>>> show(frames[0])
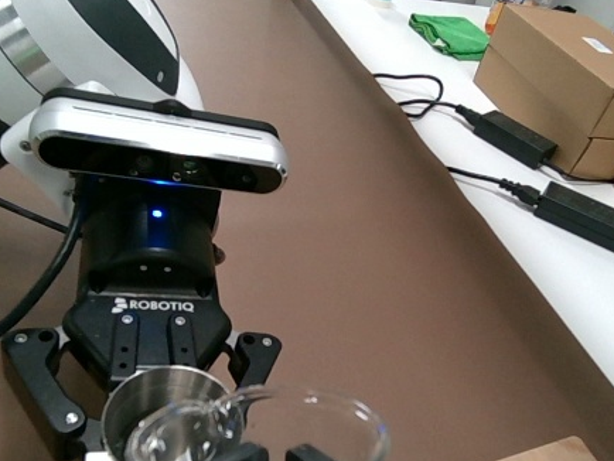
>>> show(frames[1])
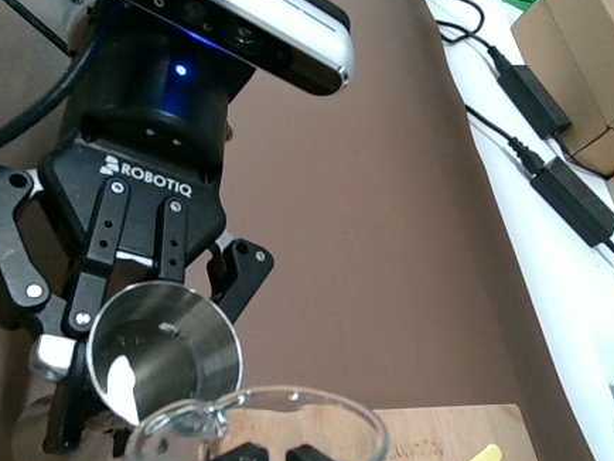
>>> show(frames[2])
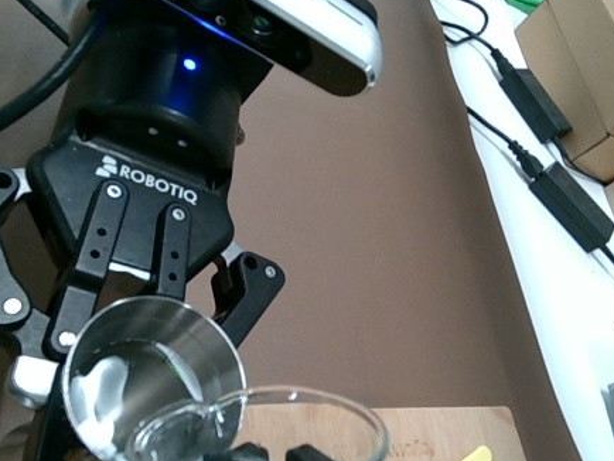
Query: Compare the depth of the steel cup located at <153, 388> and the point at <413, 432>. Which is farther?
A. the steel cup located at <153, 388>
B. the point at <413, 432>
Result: B
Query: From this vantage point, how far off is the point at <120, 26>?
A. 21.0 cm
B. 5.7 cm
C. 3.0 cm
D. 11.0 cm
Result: A
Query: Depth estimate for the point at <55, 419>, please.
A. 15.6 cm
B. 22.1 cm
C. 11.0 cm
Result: A
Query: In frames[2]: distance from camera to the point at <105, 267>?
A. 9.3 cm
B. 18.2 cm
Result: B
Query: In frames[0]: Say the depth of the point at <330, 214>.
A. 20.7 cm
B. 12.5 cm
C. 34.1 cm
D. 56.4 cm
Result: D
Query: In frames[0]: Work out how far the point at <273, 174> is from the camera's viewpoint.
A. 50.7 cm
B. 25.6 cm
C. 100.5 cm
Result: B
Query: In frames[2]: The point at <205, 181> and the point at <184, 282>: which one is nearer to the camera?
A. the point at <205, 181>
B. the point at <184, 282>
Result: B
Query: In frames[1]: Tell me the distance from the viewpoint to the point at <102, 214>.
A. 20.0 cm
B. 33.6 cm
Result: A
